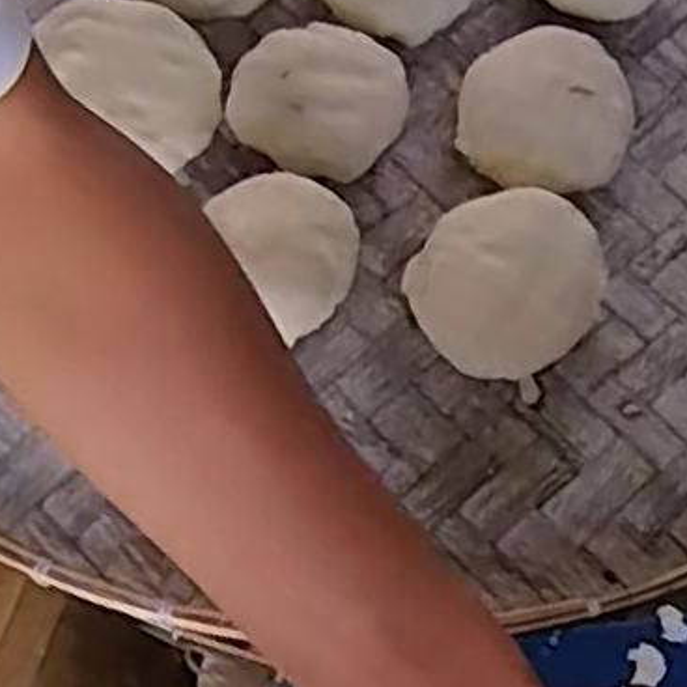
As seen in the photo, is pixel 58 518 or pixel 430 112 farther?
pixel 430 112

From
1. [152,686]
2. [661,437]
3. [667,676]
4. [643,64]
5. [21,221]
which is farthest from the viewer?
[152,686]

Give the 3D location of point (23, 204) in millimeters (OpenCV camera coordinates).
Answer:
(-97, -42, 355)

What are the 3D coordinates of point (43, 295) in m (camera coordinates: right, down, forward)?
(-0.092, -0.015, 0.361)

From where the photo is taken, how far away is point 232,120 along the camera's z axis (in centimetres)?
59.7

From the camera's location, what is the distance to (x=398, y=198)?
0.608 m

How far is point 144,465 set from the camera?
0.370 metres

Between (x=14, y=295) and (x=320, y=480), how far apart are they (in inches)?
4.37

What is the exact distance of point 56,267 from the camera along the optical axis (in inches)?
14.10

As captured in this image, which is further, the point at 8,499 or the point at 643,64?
the point at 643,64

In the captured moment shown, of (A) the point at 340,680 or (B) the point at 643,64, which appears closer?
(A) the point at 340,680

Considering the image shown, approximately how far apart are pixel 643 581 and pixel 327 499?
0.242 metres

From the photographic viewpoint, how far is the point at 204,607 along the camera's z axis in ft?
1.730

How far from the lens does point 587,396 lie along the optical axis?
0.581 meters

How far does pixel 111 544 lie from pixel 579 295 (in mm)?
248

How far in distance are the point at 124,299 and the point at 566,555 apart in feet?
0.924

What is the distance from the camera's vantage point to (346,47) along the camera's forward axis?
593 millimetres

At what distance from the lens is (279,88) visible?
580 millimetres

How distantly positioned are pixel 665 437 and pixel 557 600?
10.4cm

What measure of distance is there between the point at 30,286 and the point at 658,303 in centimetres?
35.7

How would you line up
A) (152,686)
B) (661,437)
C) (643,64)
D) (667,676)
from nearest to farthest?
(667,676)
(661,437)
(643,64)
(152,686)

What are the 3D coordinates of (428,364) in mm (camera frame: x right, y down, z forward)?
(42, 11, 578)

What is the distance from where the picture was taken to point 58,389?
372 mm
